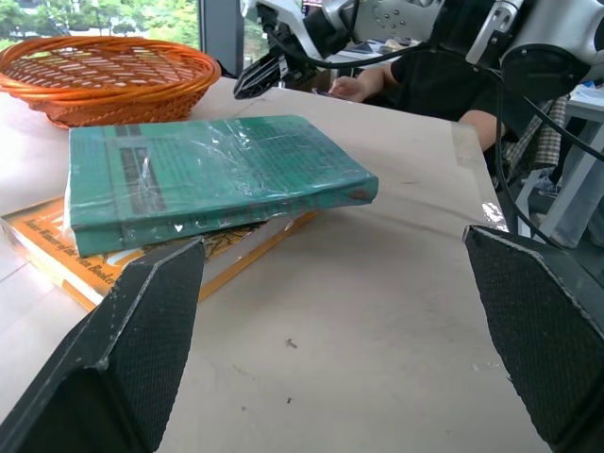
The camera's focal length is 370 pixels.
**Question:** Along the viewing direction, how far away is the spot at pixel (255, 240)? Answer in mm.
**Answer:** around 294 millimetres

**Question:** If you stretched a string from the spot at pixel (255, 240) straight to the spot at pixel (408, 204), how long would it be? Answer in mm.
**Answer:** around 184 millimetres

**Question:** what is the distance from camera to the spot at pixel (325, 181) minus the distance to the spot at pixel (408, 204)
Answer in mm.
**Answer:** around -83 millimetres

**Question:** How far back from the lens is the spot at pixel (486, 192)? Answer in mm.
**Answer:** around 446 millimetres

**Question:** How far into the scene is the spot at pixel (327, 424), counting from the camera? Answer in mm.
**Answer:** around 194 millimetres

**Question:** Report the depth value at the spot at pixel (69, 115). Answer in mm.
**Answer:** around 424 millimetres

